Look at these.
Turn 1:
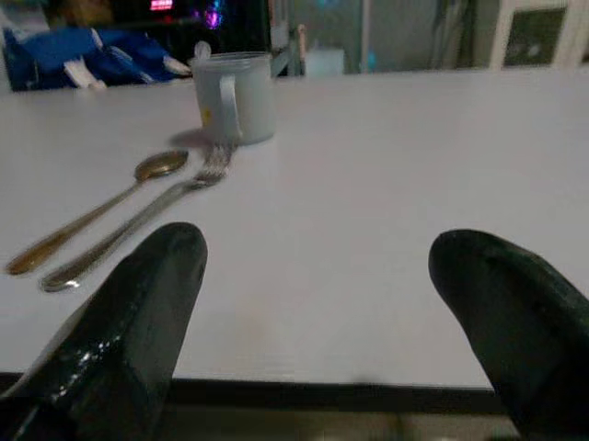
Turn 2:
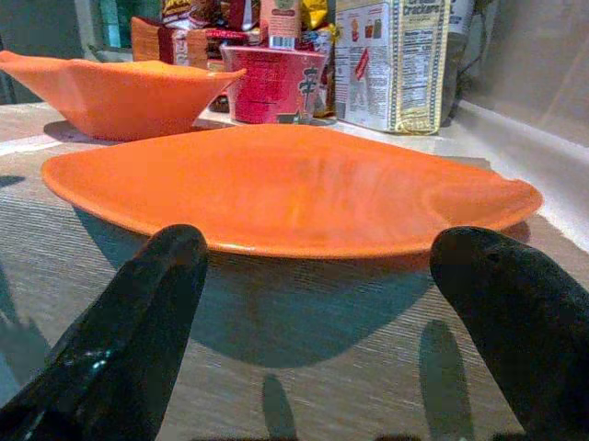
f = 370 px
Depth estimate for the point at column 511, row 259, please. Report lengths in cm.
7.5
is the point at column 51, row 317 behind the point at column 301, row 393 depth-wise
yes
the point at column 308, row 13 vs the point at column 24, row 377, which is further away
point at column 308, row 13
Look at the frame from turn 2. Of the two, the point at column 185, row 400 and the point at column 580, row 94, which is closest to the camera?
point at column 185, row 400
